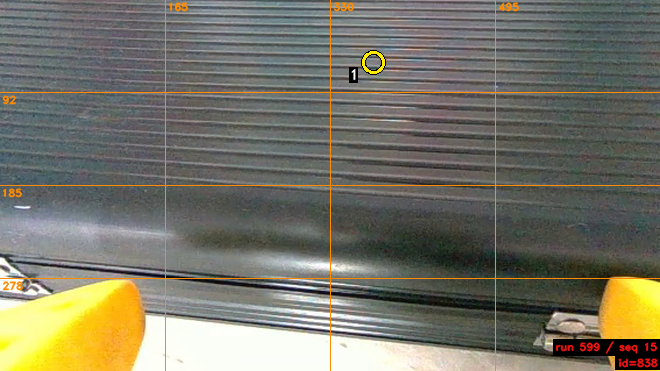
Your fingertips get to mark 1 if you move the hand 0.1 cm to the right, 3.2 cm up and 6.1 cm forward.
